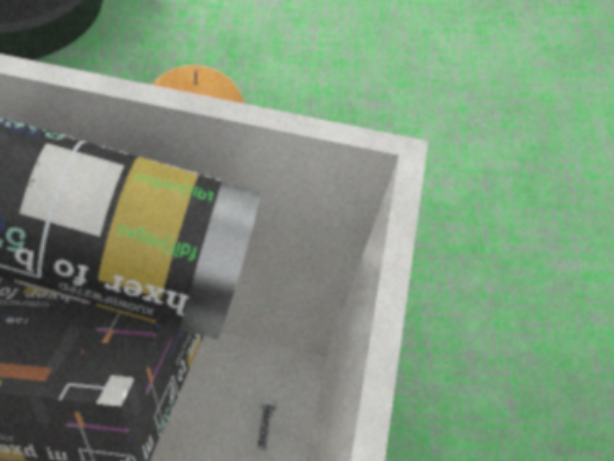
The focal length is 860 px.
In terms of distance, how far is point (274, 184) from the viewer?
1.199ft

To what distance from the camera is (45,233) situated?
29.4 cm

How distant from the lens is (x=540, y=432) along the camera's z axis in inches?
18.49

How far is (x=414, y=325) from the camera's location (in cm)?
49.7

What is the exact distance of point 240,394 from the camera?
0.452 meters

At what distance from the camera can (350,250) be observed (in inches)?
15.48
